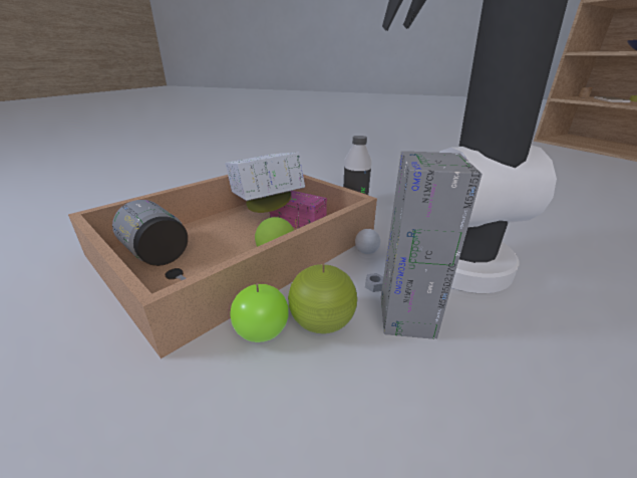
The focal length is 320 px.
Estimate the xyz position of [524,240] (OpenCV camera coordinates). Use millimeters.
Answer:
(383, 3, 591)

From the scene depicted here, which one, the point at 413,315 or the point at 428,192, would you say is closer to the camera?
the point at 428,192

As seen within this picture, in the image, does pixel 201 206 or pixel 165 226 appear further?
pixel 201 206

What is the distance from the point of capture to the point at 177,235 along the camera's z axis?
48.9 centimetres

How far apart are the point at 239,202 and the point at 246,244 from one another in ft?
0.573

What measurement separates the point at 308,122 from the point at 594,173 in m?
1.228

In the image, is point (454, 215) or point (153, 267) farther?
point (153, 267)

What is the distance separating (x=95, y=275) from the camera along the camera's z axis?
0.479 meters

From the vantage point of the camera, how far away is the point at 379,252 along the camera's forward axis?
547 millimetres

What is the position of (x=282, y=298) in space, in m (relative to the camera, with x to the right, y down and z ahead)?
(-0.041, 0.068, 0.361)

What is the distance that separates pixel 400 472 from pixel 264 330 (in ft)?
0.574

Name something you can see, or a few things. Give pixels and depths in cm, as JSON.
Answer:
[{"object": "nut", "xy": [375, 279], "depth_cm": 46.9}, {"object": "coaster", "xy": [269, 202], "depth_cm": 58.6}, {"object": "ball", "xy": [367, 241], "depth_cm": 51.6}, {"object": "jar", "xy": [150, 232], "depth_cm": 45.8}]

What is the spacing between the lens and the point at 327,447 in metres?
0.271

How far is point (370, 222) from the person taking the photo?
0.577m

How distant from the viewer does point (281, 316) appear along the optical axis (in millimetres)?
350

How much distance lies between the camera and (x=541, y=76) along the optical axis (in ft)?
1.166

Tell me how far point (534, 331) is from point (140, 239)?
53.4 cm

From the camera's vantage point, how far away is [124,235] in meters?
0.468
